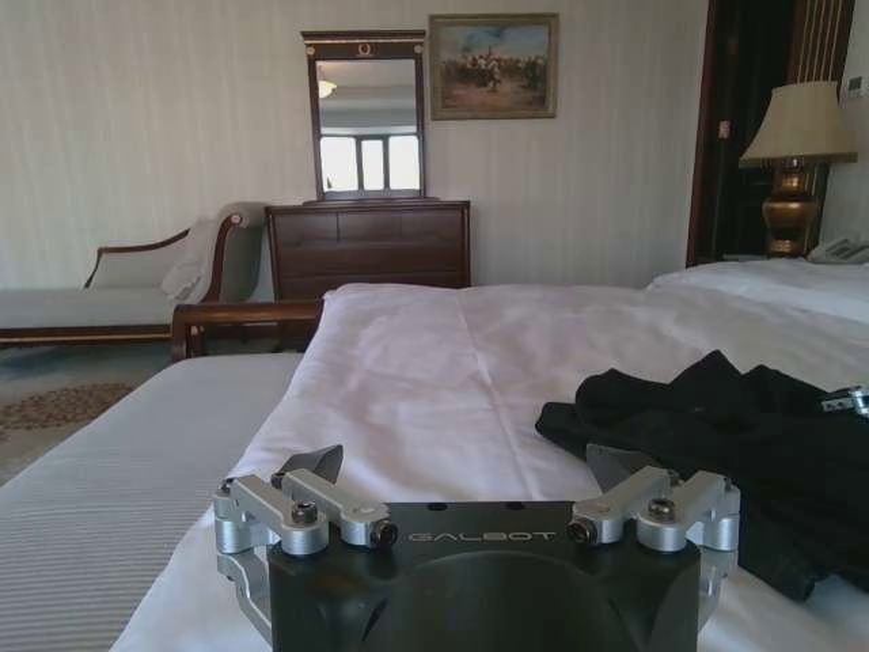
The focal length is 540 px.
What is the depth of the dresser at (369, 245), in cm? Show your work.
True span ≈ 110.5 cm
Opposite edges: (270, 253), (468, 238)
Span in the image = √((468 − 270)² + (253 − 238)²) = 199 px
Depth = focal length × true span ÷ span in the image = 540 × 110.5 ÷ 199 = 299.8 cm
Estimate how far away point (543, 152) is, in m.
3.413
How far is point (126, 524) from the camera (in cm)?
73.2
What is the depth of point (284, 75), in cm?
319.9
